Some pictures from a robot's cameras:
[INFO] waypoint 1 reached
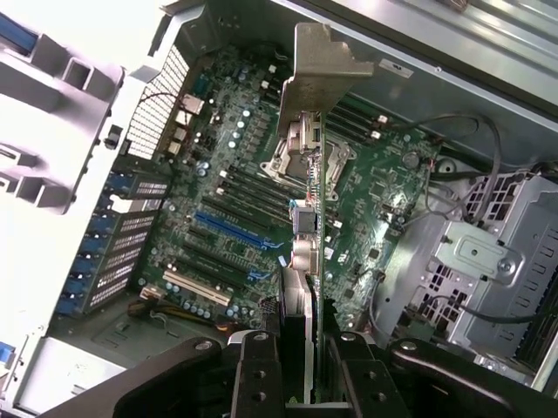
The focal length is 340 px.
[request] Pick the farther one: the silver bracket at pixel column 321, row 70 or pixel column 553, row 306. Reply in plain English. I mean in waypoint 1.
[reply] Pixel column 553, row 306, it's more distant.
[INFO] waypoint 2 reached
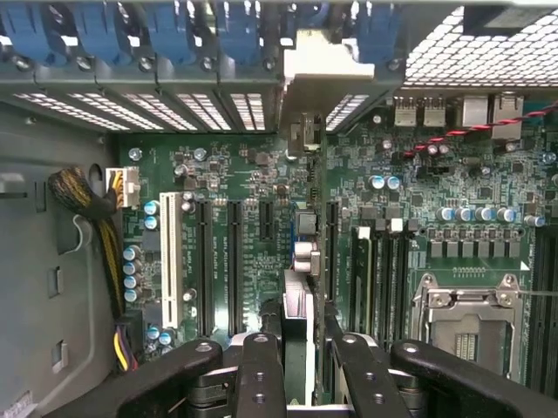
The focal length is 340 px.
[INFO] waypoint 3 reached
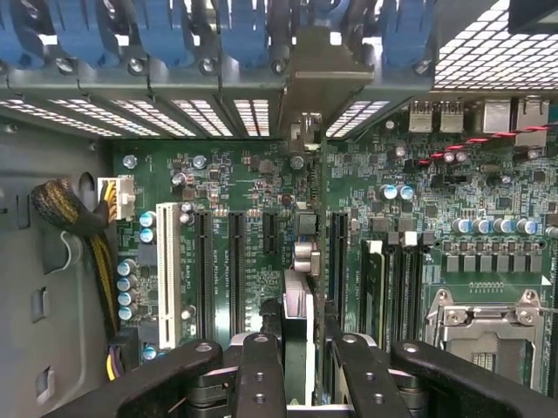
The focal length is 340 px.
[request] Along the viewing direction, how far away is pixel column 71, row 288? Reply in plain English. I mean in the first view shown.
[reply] 12.0 in, roughly.
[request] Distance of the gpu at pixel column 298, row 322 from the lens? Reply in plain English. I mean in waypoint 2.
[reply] Maybe 4.9 in.
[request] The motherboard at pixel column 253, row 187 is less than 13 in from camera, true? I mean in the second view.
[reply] Yes.
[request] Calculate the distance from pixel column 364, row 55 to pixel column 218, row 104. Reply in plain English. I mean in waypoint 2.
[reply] Roughly 2.6 in.
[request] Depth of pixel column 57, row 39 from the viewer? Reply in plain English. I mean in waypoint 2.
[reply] About 4.0 in.
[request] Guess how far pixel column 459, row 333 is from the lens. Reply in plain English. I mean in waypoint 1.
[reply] Roughly 13.8 in from the viewpoint.
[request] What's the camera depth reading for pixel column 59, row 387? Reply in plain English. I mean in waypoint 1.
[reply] 11.2 in from the camera.
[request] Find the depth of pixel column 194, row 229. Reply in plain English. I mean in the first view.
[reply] Maybe 16.6 in.
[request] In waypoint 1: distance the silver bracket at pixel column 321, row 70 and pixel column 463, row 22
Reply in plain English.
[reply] 18.1 in or so.
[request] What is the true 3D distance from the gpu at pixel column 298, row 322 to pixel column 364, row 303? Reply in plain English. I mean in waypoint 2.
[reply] Estimated: 4.5 in.
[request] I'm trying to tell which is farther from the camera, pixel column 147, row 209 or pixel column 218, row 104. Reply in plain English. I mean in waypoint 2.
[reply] It would be pixel column 147, row 209.
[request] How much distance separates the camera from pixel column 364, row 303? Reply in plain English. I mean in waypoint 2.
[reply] 8.9 in or so.
